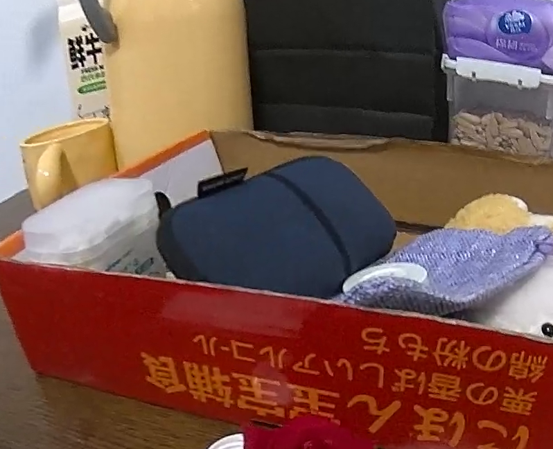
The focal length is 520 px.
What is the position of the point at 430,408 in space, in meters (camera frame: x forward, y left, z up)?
(0.160, -0.052, -0.060)

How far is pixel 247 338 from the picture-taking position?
17.6cm

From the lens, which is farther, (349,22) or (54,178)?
(349,22)

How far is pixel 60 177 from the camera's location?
0.436 meters

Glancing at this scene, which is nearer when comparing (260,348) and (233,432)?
(260,348)

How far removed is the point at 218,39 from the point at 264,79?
4.70 inches

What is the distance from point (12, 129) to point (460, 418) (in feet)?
3.317

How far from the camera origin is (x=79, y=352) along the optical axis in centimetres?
22.2

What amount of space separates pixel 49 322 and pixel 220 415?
91 mm

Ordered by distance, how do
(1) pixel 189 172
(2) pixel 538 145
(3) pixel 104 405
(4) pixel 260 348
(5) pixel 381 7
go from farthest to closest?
(5) pixel 381 7 > (2) pixel 538 145 > (1) pixel 189 172 > (3) pixel 104 405 > (4) pixel 260 348

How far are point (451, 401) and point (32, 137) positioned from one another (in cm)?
50.1

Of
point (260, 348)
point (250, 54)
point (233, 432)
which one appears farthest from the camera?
point (250, 54)

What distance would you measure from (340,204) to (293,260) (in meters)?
0.054

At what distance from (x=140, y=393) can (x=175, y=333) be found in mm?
50

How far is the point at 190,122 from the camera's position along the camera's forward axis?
18.19 inches

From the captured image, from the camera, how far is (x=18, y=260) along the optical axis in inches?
8.26

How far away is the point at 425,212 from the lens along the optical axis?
0.370m

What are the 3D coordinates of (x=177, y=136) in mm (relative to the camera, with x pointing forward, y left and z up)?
(465, 89, 83)

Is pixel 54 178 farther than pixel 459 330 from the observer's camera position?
Yes

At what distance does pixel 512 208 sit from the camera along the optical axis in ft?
0.899

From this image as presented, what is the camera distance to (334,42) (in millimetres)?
511

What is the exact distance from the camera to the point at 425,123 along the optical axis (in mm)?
493

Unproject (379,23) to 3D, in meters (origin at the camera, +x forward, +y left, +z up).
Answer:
(0.479, -0.096, 0.204)
